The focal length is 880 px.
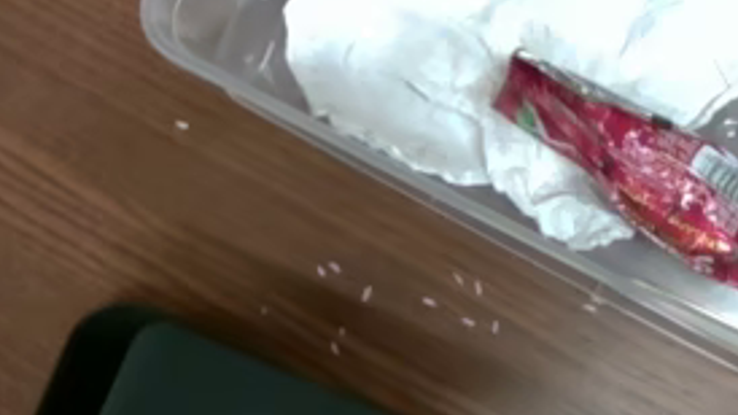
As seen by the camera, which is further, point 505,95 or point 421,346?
point 421,346

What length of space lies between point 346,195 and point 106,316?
12.3 centimetres

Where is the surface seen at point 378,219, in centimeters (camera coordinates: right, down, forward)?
(0.6, 0.6, 41.1)

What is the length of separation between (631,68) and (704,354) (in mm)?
134

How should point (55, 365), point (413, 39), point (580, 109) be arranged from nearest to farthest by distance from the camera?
point (580, 109)
point (413, 39)
point (55, 365)

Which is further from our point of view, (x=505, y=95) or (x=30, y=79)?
(x=30, y=79)

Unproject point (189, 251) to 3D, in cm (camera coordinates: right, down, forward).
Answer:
(-7.9, 2.1, 42.5)

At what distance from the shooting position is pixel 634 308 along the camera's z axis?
1.275 ft

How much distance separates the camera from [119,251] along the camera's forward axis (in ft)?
1.412

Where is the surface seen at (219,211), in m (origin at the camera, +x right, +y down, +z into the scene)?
(-0.066, 0.003, 0.424)

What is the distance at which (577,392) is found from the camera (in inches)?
15.29

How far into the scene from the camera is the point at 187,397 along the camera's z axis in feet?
1.362

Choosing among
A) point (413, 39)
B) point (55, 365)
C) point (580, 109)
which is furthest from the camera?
point (55, 365)

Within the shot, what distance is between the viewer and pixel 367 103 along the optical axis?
0.395 metres

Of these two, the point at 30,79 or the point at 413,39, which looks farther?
the point at 30,79

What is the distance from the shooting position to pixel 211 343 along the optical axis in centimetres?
41.6

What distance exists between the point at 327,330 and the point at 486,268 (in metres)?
0.078

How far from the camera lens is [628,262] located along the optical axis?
386 mm

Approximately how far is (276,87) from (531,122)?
0.390 feet

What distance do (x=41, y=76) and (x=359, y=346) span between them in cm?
19.3

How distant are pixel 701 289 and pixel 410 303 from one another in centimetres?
13.4

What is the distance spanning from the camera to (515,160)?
382 mm

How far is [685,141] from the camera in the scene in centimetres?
36.6
